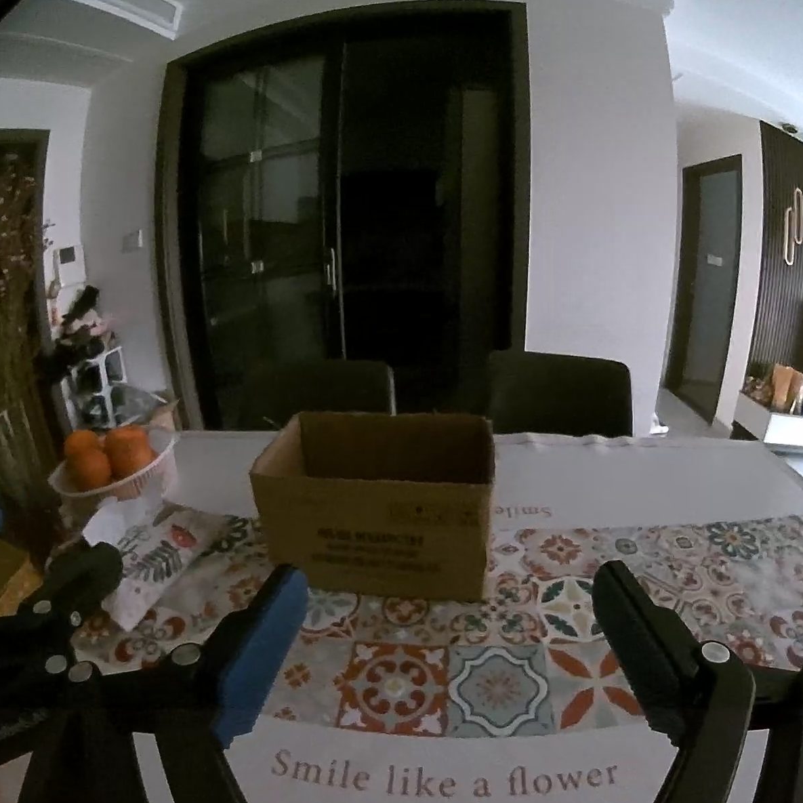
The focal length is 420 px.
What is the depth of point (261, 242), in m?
1.45
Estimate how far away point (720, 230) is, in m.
2.42
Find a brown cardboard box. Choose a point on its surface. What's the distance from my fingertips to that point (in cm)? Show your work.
Where the fingertips would meet: pixel (451, 569), depth ≈ 12.9 cm
Brown cardboard box: pixel (375, 503), depth ≈ 36.5 cm
Forward = object depth - fingertip depth = 36.5 - 12.9 = 23.6 cm
Right of the fingertips ≈ -6.5 cm
Down from the fingertips ≈ 0.6 cm
Distance = √(forward² + right² + down²) = √(23.6² + (-6.5)² + 0.6²) = 24.5 cm
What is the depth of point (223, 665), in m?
0.07
